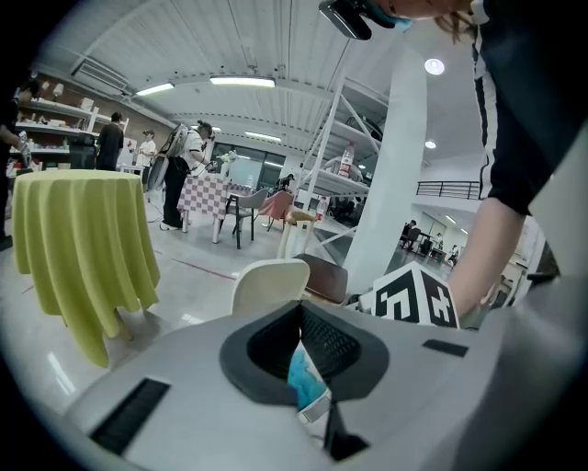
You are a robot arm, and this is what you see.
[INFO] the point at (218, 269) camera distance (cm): 115.2
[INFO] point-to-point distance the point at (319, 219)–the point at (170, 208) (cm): 193.7
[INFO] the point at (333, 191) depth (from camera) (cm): 181.9
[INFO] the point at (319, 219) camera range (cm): 115.0
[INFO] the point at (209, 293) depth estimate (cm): 85.9
